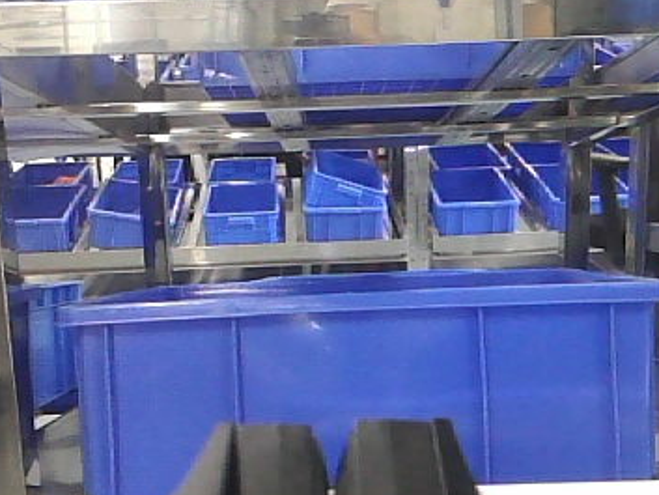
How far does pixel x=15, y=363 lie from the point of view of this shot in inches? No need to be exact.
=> Approx. 28 inches
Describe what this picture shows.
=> A gripper faces a big plastic bin, with metal shelving and rows of smaller bins behind it.
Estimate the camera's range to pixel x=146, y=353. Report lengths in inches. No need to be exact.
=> Approx. 28 inches
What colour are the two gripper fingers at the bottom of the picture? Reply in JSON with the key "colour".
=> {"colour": "black"}
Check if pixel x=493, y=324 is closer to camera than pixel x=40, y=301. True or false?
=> True
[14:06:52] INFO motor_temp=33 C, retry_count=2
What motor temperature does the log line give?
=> 33 C
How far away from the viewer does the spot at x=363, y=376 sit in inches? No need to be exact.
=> Approx. 28 inches
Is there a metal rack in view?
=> Yes, there is a metal rack in view.
